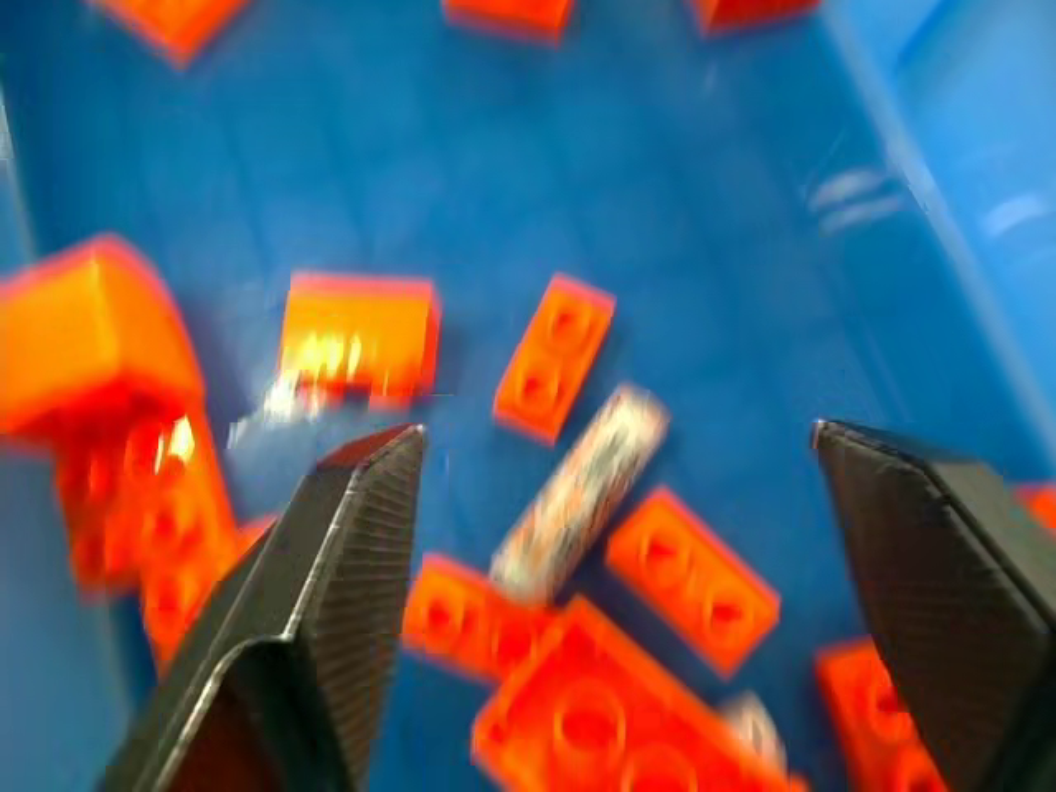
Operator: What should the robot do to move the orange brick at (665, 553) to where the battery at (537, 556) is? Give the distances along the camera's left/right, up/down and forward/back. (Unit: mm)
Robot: left 27 / down 1 / back 0
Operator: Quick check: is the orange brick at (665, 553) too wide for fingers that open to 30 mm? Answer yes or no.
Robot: no
